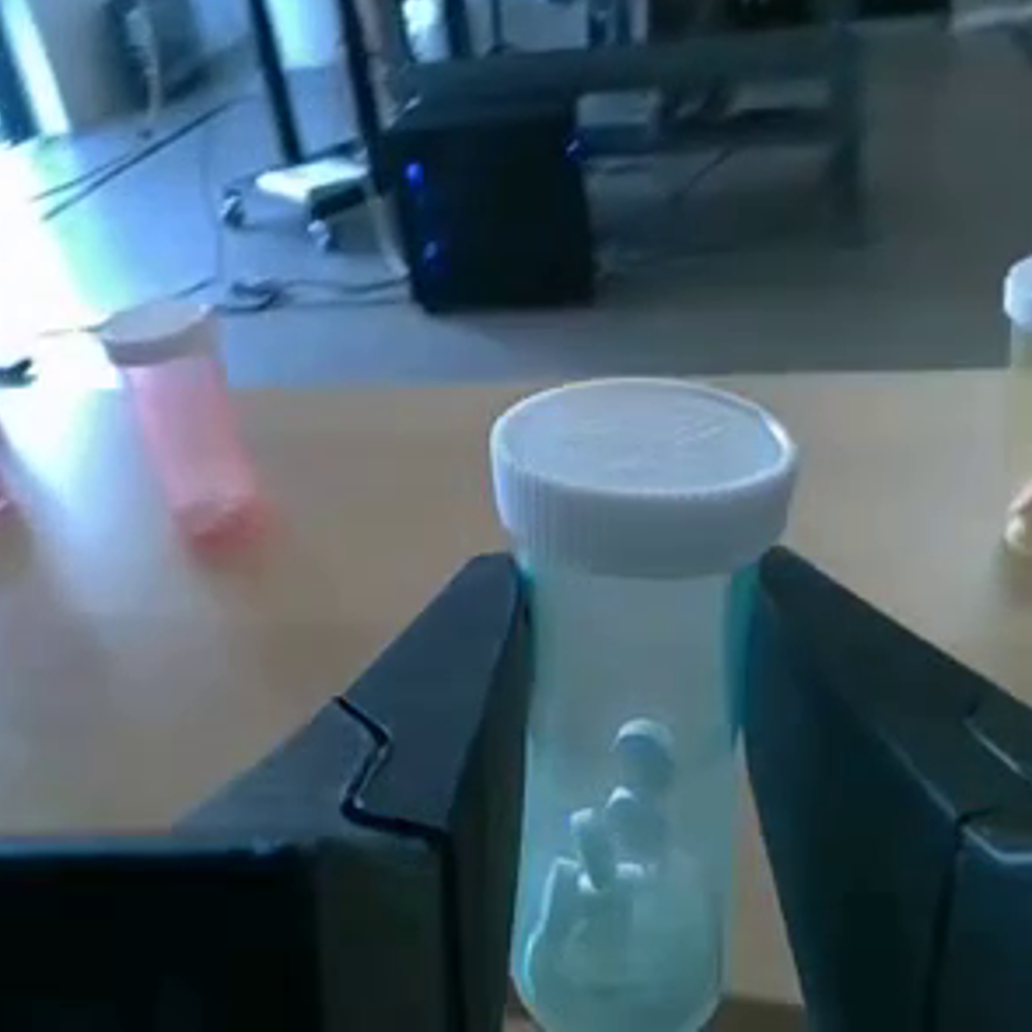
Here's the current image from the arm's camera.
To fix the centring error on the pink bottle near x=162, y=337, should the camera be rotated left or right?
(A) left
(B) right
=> (A) left
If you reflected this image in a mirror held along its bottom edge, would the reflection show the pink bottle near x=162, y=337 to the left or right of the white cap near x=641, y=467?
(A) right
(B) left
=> (B) left
